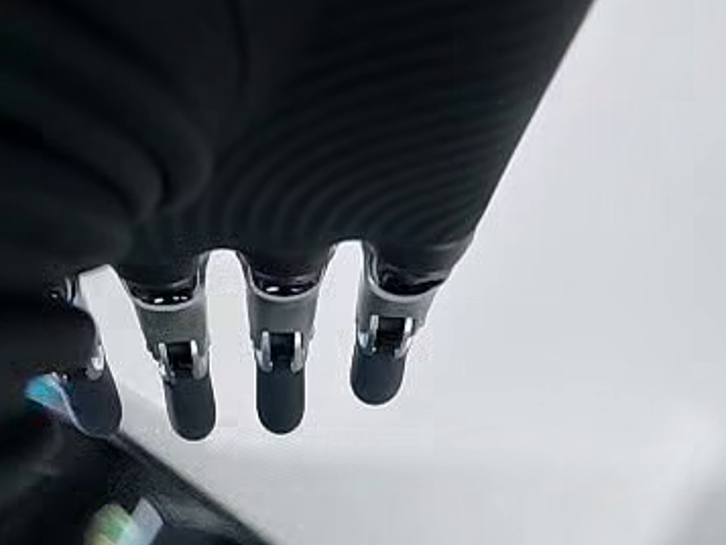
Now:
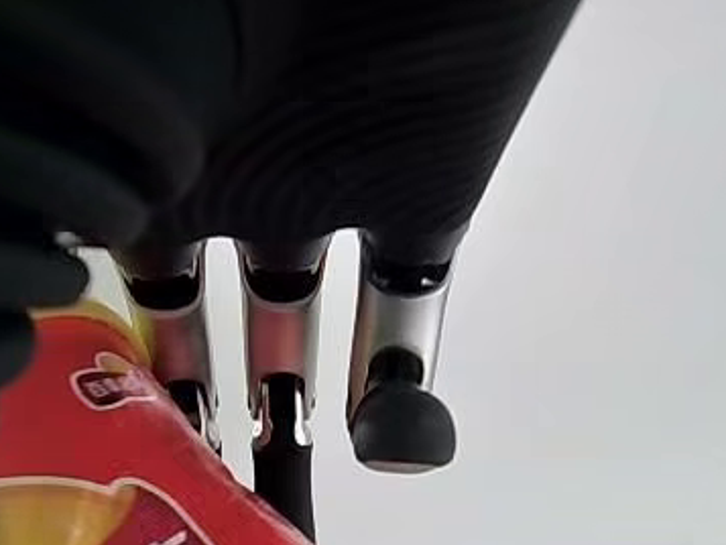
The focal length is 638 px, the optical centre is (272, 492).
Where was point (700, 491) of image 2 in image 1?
[605, 450]
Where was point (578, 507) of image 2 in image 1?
[506, 450]
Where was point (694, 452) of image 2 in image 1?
[608, 421]
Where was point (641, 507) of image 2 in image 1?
[556, 456]
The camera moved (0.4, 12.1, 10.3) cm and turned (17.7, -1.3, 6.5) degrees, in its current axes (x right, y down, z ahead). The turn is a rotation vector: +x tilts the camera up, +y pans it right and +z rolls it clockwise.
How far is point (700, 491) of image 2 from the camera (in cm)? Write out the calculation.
Same point in image 1: (605, 450)
Lens distortion: small
Corrected for the turn = (605, 450) rotated by (-17.7, 1.3, -6.5) degrees = (634, 610)
Parallax in y = 610 - 491 = 119 px
Pixels from centre = 610 - 492 = 118 px
Depth = (focal length × move down - pixels from centre × move ahead) / parallax = (638 × 12.1 - 118 × 10.3) / 119 = (7719.8 - 1215.4) / 119 = 6504.4 / 119 = 54.7 cm
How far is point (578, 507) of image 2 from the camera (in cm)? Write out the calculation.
Same point in image 1: (506, 450)
Lens distortion: small
Corrected for the turn = (506, 450) rotated by (-17.7, 1.3, -6.5) degrees = (533, 622)
Parallax in y = 622 - 507 = 115 px
Pixels from centre = 622 - 492 = 130 px
Depth = (focal length × move down - pixels from centre × move ahead) / parallax = (638 × 12.1 - 130 × 10.3) / 115 = (7719.8 - 1339) / 115 = 6380.8 / 115 = 55.5 cm
